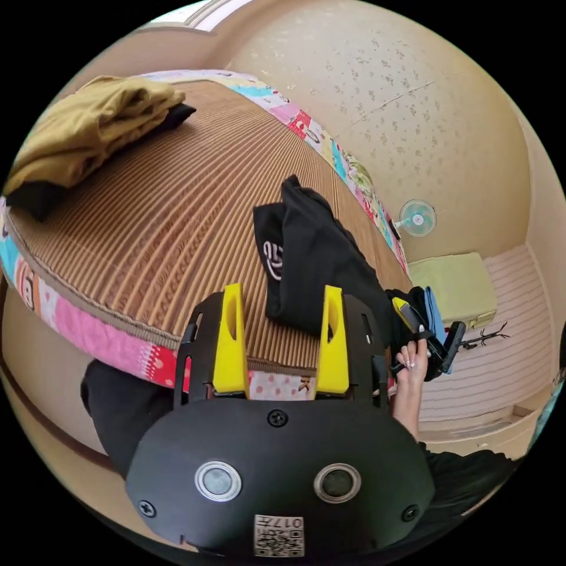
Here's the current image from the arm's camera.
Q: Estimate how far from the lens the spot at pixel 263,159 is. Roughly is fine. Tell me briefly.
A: That's 342 mm.
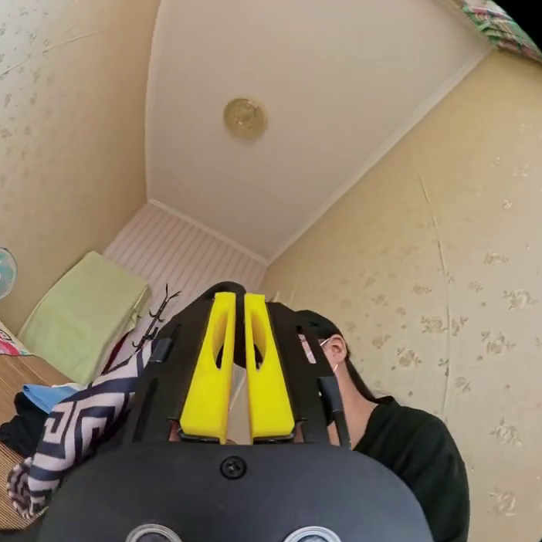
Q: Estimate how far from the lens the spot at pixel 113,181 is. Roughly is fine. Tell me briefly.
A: That's 1982 mm.
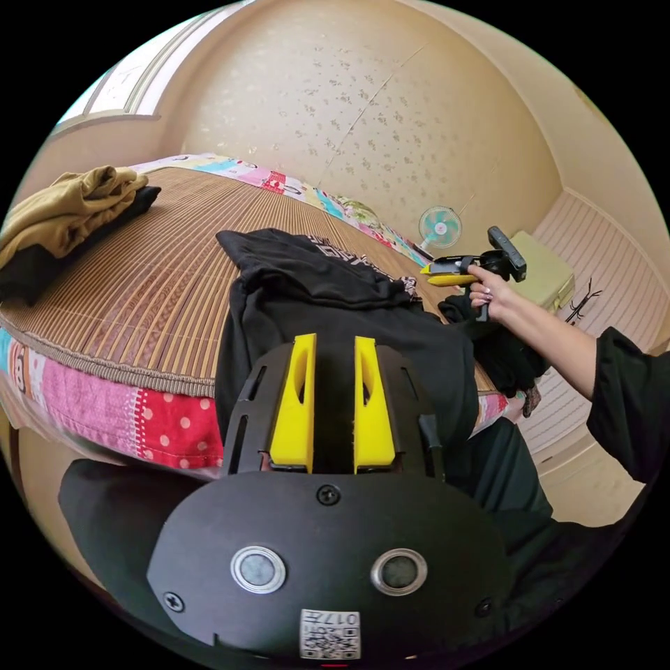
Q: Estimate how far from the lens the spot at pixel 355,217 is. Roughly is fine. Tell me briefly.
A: That's 1133 mm.
